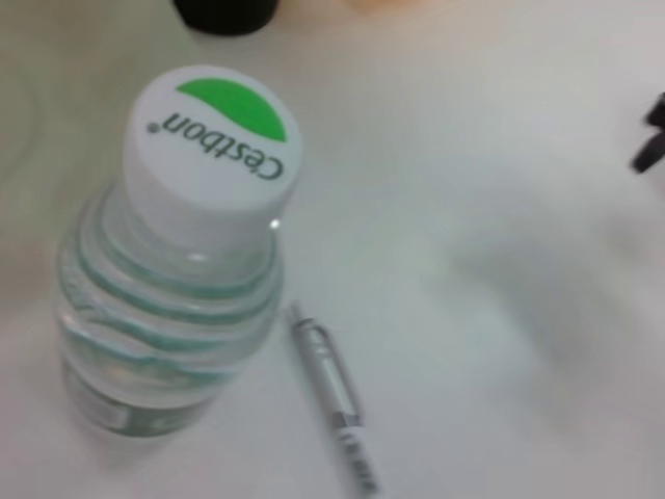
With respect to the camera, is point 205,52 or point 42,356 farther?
point 205,52

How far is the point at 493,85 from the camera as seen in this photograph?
43.4 centimetres

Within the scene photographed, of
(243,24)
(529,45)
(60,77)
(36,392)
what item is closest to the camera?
(36,392)

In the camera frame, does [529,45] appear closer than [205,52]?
No

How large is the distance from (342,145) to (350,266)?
0.08 metres

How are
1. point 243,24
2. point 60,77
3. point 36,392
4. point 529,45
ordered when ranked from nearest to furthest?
point 36,392
point 60,77
point 243,24
point 529,45

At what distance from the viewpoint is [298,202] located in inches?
13.09

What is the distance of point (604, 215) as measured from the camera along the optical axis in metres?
0.41

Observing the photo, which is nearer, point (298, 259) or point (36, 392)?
point (36, 392)

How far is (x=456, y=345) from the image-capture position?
1.072 feet

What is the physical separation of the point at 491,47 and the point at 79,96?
0.940 feet

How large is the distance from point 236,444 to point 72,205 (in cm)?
12.9

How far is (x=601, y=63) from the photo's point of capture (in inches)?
19.36

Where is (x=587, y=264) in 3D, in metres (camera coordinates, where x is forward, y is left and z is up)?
(0.387, -0.159, -0.007)

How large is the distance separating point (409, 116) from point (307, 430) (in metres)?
0.20

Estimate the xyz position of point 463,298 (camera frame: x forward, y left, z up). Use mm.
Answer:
(342, -75, -25)

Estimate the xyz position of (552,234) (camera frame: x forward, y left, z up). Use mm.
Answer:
(389, -138, 11)

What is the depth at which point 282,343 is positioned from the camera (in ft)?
0.97

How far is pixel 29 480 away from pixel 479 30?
39.5cm

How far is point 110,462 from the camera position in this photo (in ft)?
0.83

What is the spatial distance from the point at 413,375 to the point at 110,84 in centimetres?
20.8

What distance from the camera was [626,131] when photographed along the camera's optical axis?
18.25 inches

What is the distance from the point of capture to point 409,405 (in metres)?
0.30
